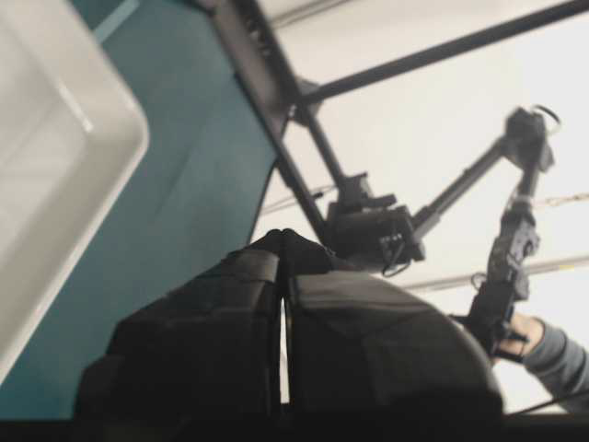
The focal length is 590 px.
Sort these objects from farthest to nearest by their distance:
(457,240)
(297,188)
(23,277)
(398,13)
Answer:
(457,240), (398,13), (297,188), (23,277)

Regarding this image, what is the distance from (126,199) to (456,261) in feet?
4.47

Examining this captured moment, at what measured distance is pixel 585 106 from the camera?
1.33 metres

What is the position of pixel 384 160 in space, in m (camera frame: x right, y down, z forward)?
(0.260, -0.146, 1.515)

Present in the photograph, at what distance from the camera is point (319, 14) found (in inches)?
49.76

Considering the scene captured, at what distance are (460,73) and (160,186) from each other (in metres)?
1.00

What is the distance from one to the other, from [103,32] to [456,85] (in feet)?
3.39

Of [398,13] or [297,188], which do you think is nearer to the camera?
[297,188]

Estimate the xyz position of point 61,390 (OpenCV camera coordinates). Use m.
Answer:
(-0.147, 0.115, 0.386)

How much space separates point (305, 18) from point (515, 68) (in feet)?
1.59

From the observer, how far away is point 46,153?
1.367ft

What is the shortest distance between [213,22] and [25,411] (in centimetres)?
48.7

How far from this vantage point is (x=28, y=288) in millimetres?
345

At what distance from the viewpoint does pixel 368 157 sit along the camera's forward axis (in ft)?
4.97

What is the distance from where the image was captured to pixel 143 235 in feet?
1.63

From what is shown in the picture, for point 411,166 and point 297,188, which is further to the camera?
point 411,166

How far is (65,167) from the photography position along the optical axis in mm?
430

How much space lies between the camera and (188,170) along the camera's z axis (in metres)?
0.58

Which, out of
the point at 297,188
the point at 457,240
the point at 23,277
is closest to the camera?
the point at 23,277

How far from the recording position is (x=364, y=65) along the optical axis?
1334 mm

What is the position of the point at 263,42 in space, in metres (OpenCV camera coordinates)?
(-0.029, -0.251, 0.841)

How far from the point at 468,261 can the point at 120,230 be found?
1383 millimetres
